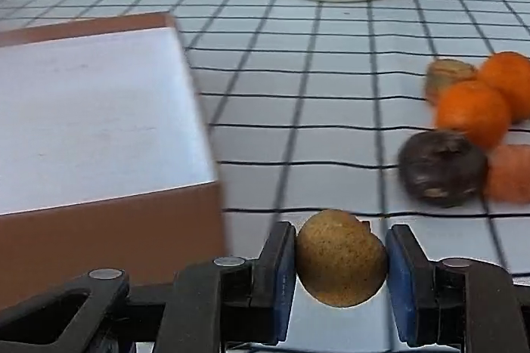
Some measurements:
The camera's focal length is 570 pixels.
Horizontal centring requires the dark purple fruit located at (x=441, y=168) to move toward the left.
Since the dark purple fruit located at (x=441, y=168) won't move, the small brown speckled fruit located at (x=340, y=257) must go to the right in the image to meet it.
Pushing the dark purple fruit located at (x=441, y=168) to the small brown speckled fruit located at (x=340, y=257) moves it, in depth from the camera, closer
